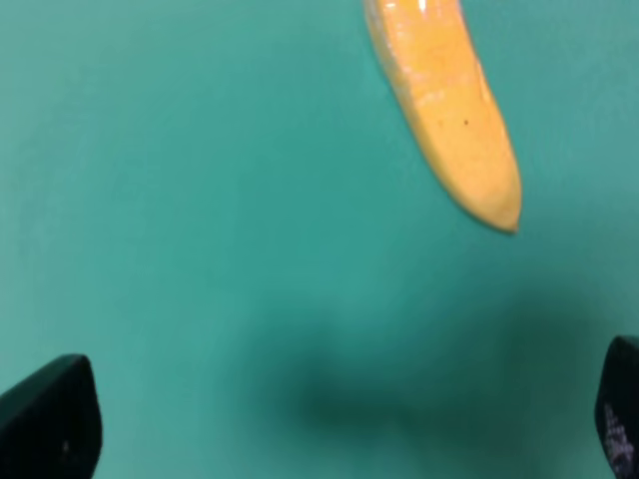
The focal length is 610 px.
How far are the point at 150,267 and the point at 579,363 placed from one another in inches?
8.26

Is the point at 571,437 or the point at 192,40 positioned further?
the point at 571,437

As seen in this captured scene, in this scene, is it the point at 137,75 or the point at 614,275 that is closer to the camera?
the point at 137,75

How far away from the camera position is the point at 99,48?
25.7cm

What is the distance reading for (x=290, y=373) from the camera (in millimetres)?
287

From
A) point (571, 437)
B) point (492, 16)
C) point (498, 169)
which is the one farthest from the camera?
point (571, 437)

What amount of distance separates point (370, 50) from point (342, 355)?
14.0cm

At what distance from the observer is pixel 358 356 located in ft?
0.947

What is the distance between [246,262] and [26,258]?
95 millimetres

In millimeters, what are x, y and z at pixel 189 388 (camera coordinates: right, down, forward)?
(-60, 71, 284)

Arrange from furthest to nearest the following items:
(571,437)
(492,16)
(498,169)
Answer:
(571,437) → (492,16) → (498,169)

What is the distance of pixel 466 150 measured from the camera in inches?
9.40

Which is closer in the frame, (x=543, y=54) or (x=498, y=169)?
(x=498, y=169)

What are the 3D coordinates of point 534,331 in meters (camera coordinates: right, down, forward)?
(0.104, 0.046, 0.294)

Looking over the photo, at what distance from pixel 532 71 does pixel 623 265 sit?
0.102 meters

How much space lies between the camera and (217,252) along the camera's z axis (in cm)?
27.5

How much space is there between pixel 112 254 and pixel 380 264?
121 millimetres

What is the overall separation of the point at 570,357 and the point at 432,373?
68 millimetres

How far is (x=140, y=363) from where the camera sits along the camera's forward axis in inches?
11.01

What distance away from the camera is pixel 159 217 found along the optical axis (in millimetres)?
270

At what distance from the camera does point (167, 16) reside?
258 millimetres

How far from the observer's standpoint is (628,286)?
0.292 m

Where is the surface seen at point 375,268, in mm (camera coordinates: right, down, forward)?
(27, 16, 283)
